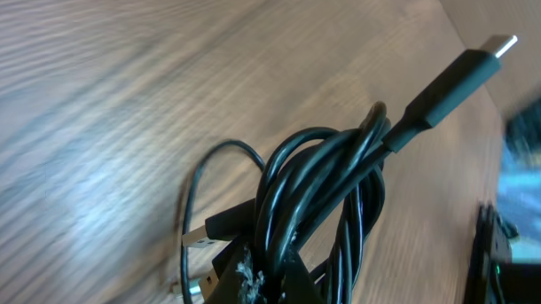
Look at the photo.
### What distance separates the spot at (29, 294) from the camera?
14.6 centimetres

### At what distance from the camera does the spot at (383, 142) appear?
9.3 centimetres

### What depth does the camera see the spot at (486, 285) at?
40.1 centimetres

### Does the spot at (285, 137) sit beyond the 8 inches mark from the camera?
yes

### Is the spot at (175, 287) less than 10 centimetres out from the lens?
no

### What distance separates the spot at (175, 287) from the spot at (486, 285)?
43.8 centimetres

